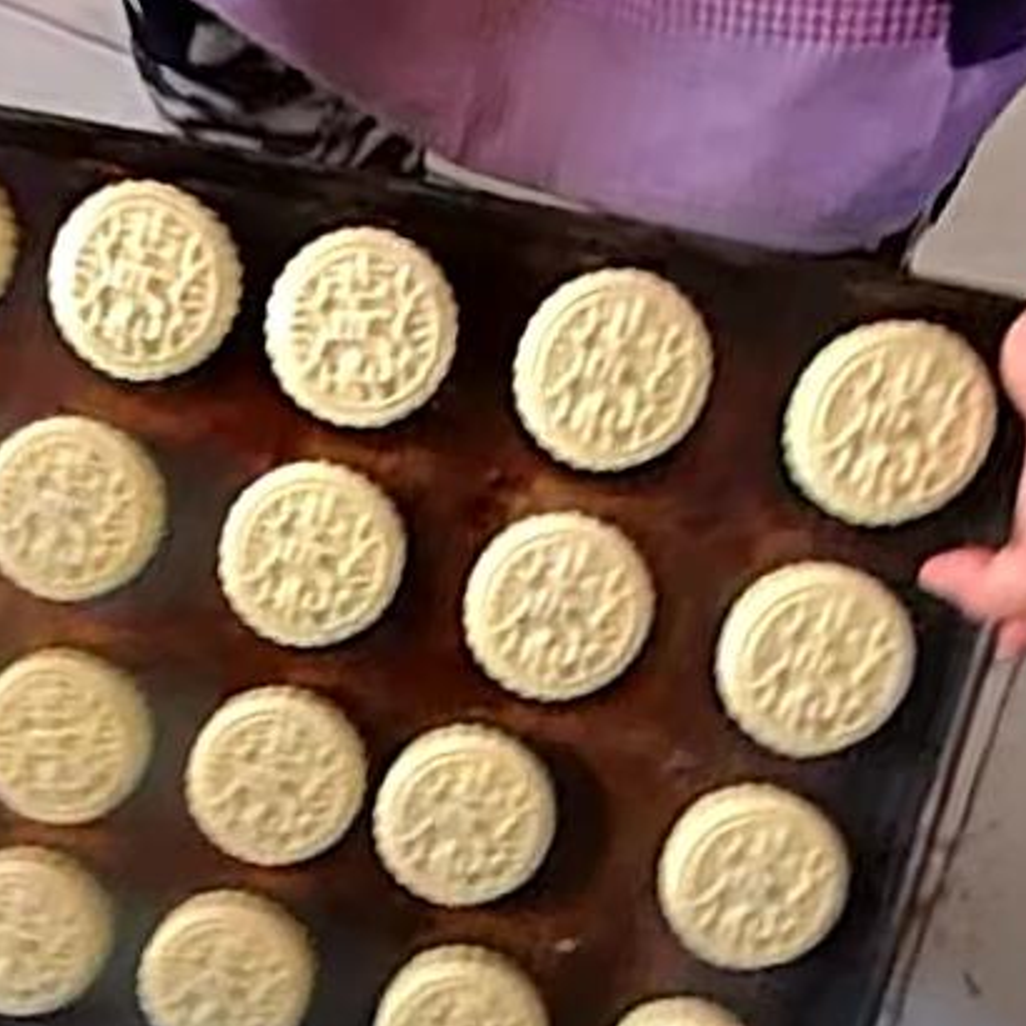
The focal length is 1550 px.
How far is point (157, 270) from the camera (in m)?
0.591
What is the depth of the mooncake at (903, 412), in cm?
58.0
